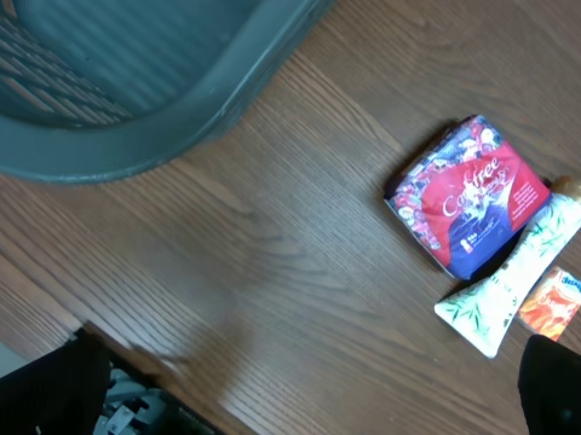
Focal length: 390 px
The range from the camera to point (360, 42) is 16.5 inches.
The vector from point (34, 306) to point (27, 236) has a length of 2.8 inches.
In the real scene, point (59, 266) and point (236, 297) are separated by 7.1 inches, point to point.
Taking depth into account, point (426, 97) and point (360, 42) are 3.7 inches apart.
